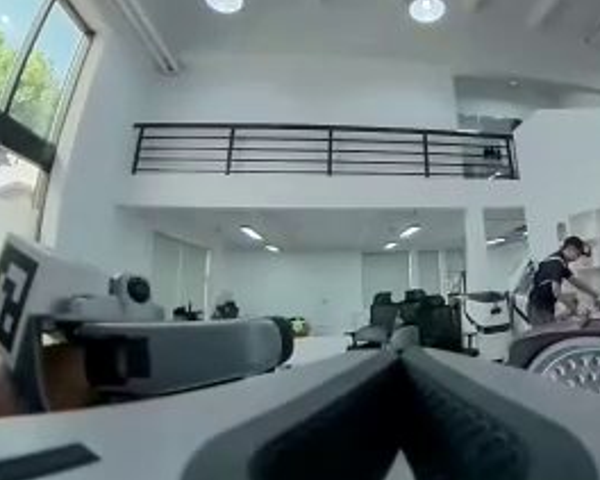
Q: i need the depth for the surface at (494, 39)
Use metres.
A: ~4.97 m.
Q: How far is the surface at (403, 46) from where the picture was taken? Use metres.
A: ~5.16 m.
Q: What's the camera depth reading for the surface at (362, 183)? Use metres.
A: ~4.86 m.
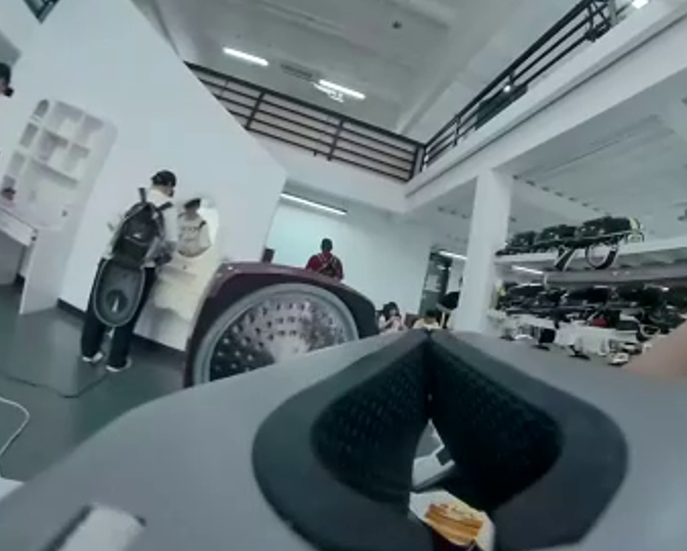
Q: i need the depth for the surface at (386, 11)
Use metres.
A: ~4.37 m.
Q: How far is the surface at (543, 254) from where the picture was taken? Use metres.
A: ~1.73 m.
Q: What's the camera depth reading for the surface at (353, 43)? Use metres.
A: ~5.54 m.
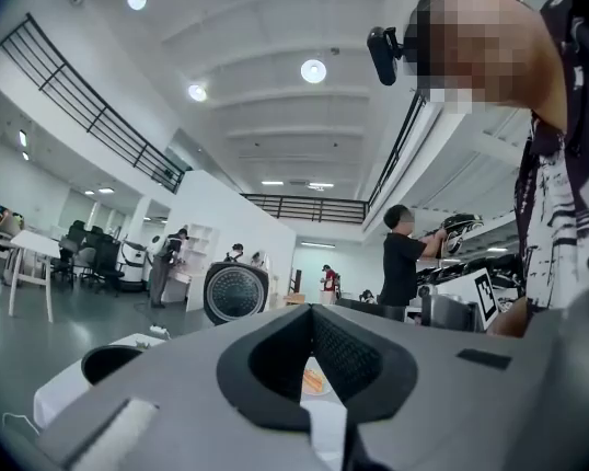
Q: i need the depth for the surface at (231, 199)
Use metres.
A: ~4.08 m.
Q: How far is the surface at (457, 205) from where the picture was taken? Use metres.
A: ~2.22 m.
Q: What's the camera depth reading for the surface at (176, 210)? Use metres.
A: ~4.32 m.
